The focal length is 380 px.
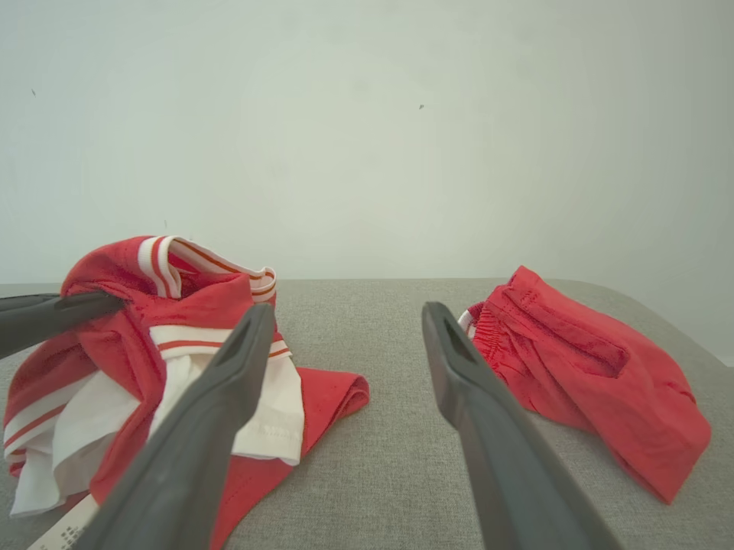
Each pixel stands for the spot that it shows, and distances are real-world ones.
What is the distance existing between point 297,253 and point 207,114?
22.8 cm

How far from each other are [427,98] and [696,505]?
503 millimetres

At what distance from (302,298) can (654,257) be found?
1.797 ft

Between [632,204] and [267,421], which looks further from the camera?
[632,204]

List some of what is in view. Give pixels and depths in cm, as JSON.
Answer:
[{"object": "garment", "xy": [177, 359], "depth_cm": 17.8}]

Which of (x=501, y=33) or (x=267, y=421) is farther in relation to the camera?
(x=501, y=33)

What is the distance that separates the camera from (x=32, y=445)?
7.33 inches

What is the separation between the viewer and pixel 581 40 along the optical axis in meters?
0.500

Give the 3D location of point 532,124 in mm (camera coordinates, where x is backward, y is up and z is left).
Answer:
(-533, 207, -226)

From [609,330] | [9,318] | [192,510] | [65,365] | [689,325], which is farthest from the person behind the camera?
[689,325]

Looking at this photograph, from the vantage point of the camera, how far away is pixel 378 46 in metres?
0.506

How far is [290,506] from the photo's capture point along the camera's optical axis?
0.637ft

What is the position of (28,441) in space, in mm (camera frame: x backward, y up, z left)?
(-185, -89, 181)

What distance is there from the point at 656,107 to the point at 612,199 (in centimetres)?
12.9

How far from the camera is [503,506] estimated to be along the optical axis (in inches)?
2.32

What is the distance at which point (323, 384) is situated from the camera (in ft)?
0.818

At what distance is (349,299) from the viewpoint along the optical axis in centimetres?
41.9

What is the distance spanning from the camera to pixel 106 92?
20.49 inches
